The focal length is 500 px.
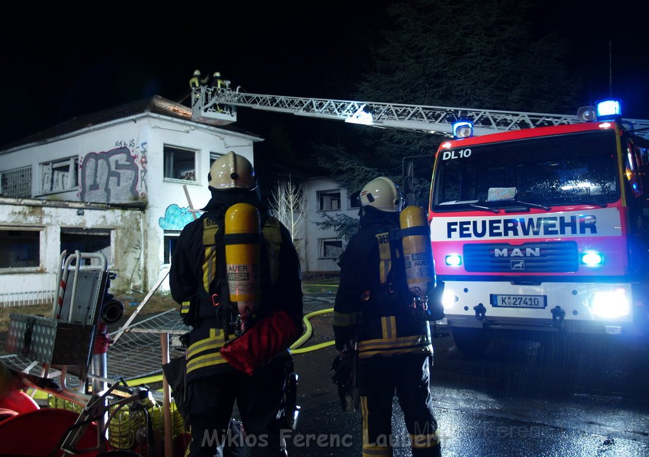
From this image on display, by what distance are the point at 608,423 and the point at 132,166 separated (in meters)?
16.1

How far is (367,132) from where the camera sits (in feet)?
71.3

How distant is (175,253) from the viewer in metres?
2.57

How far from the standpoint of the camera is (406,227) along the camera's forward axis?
9.98ft

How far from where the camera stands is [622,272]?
5078 mm

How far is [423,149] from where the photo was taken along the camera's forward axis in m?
19.7

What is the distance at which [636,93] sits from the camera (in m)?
22.3

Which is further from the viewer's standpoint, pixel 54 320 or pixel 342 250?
pixel 342 250

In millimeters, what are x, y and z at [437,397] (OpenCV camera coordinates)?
(1165, 1736, 5102)

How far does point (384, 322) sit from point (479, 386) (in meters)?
2.95

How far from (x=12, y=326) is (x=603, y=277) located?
207 inches

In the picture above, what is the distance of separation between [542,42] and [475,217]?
16475 millimetres

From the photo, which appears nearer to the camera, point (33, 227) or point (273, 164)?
point (33, 227)

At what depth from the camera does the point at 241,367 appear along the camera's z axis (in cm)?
231

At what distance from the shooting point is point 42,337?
279 centimetres

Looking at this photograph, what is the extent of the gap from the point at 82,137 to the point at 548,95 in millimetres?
17683

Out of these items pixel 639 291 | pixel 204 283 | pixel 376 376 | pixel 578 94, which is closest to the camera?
pixel 204 283

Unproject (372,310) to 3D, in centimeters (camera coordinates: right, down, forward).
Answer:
(30, 51, 308)

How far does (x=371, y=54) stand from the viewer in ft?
95.1

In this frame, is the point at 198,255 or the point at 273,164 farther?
the point at 273,164

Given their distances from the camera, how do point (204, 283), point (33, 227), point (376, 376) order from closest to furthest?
1. point (204, 283)
2. point (376, 376)
3. point (33, 227)

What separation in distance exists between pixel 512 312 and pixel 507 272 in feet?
1.45

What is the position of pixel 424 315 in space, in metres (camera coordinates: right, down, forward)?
(0.61, 0.53, 3.05)
